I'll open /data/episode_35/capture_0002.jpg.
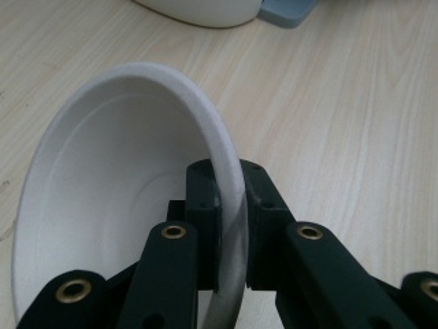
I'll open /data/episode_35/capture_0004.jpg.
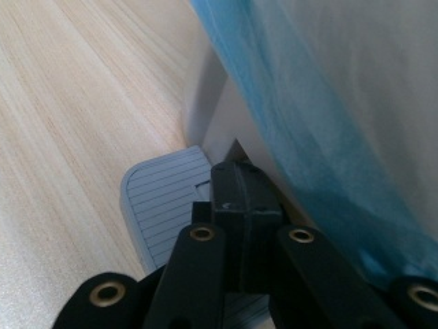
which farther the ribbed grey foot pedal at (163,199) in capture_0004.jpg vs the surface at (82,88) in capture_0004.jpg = surface at (82,88) in capture_0004.jpg
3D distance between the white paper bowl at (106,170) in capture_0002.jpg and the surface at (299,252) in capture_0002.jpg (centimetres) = 12.7
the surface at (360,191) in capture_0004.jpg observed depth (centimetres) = 7.2
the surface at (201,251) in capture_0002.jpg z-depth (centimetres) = 7.8
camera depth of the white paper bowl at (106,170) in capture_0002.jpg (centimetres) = 16.2
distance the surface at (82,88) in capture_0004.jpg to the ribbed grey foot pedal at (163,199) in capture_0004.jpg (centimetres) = 6.9
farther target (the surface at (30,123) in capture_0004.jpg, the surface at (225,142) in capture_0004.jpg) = surface at (30,123) in capture_0004.jpg
